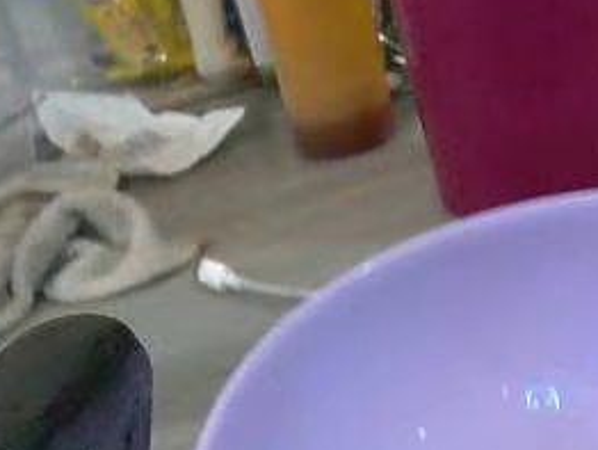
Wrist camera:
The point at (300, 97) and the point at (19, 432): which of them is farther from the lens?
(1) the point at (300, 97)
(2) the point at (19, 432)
(1) the point at (300, 97)
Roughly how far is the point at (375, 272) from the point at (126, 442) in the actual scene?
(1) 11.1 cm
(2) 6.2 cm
(1) 11.1 cm
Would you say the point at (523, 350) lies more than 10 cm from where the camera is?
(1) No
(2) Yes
(2) Yes
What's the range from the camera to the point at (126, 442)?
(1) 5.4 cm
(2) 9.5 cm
(2) 9.5 cm
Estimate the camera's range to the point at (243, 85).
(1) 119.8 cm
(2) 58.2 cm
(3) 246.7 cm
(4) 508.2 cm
(2) 58.2 cm
